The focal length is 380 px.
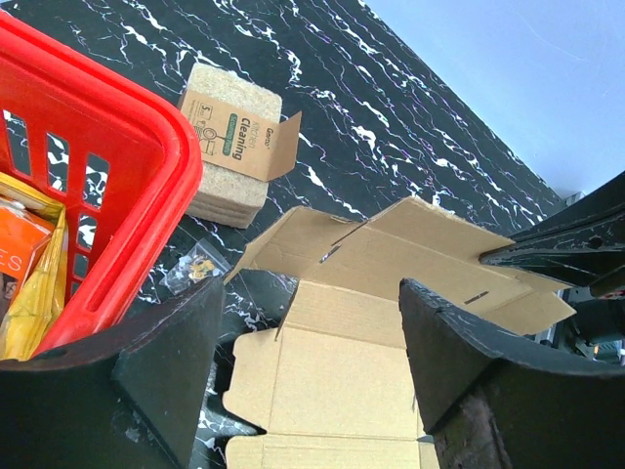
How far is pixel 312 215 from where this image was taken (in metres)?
0.253

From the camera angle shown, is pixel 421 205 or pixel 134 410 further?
pixel 421 205

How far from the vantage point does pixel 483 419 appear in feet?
0.237

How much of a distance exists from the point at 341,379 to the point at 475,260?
176 mm

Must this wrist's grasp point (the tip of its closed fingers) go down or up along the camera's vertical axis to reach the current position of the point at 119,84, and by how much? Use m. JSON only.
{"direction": "up", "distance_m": 0.072}

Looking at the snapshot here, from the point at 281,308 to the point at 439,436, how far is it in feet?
0.968

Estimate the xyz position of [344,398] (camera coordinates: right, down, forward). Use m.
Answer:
(0.030, 0.158, 0.375)

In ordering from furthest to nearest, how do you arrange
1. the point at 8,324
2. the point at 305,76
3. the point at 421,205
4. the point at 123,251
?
the point at 305,76, the point at 421,205, the point at 8,324, the point at 123,251

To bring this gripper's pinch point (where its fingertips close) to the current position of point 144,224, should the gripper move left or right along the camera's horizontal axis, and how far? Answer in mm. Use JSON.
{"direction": "left", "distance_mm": 52}

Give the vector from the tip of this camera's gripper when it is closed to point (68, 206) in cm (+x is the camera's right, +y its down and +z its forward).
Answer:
(-11.7, -3.5, 3.4)

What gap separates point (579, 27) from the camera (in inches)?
23.37

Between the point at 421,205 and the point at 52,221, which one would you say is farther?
the point at 421,205

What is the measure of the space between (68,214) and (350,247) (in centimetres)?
18.1

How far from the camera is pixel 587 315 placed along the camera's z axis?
552 millimetres

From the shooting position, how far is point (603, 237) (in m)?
0.240

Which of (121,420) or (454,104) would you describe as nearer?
(121,420)

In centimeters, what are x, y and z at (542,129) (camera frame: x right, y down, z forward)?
(43.5, -20.7, 71.8)

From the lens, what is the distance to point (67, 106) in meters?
0.133

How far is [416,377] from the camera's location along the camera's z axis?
12.4 cm

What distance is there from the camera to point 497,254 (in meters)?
0.292

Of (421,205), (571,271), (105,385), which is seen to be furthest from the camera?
(571,271)

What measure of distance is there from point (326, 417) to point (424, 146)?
42.2 cm

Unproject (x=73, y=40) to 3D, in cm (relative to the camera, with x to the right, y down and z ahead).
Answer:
(-25.3, -20.8, 39.7)

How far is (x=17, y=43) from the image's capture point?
0.121 metres

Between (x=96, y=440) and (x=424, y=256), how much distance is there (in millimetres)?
266

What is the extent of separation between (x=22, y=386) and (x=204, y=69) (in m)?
0.397

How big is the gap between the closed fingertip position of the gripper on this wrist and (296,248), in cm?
14.0
